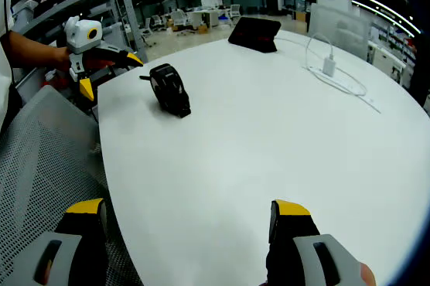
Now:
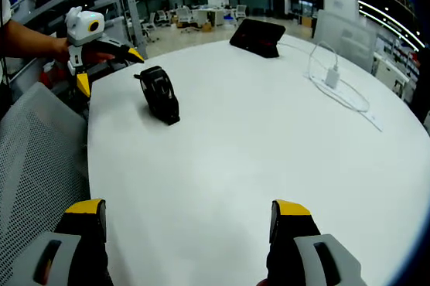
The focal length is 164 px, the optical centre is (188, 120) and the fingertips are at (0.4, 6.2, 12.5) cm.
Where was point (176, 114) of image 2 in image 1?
[187, 107]
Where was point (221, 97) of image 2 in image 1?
[227, 90]
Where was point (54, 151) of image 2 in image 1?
[67, 151]
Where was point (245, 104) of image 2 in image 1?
[250, 95]
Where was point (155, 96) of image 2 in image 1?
[167, 90]
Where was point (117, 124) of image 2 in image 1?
[129, 121]
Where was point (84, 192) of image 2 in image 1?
[100, 191]
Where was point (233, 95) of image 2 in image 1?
[237, 88]
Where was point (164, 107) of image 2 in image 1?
[175, 101]
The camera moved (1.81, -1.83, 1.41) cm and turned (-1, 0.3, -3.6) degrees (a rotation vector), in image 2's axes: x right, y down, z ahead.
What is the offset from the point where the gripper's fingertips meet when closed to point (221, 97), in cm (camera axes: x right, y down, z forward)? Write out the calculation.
Same point in image 1: (227, 90)
Lens distortion: small
With the camera's turn undone = (227, 90) rotated by (1, -0.3, 3.6) degrees = (228, 90)
Parallax in x = 228 - 221 = 7 px, too small to triangulate
Depth by eye ~ 32.6 cm
Right of the camera = (x - centre x) * depth / focal length = (221 - 188) * 32.6 / 164 = 6.6 cm
Down from the camera = (y - centre y) * depth / focal length = (97 - 120) * 32.6 / 164 = -4.6 cm
From the fingertips = (right, down, depth) - fingertips = (6.6, -4.6, 32.6) - (0.4, 6.2, 12.5) = (6.2, -10.8, 20.1) cm
Is that point where the fingertips would close? no
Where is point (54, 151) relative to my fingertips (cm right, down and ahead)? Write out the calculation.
Same point in image 1: (67, 151)
Lens distortion: too large to triangulate
Depth by eye ~ 20.8 cm
Right of the camera ~ -23.0 cm
Down from the camera ~ 5.3 cm
From the fingertips = (right, down, depth) - fingertips = (-23.0, 5.3, 20.8) - (0.4, 6.2, 12.5) = (-23.4, -0.9, 8.3) cm
Is that point where the fingertips would close? no
